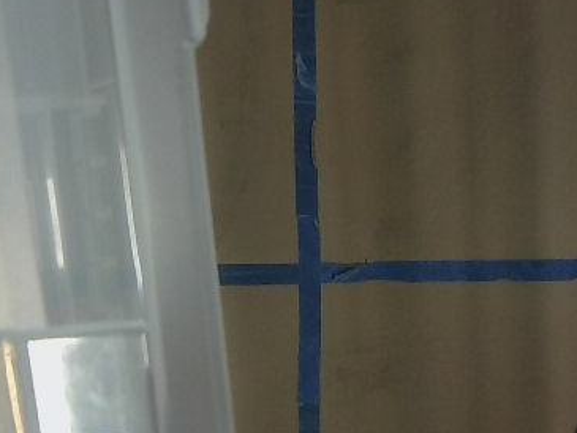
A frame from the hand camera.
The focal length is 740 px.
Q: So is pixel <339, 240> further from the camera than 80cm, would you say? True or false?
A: False.
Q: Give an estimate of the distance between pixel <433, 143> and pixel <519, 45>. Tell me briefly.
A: Best guess: 5.4cm.
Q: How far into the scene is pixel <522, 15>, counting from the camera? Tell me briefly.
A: It's 30.6cm away.
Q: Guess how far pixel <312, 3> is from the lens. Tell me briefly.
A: Approximately 30.6cm.
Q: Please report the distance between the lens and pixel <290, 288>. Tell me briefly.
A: Pixel <290, 288> sits about 33.3cm away.
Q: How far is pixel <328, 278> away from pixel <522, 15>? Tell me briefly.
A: They're about 14.1cm apart.
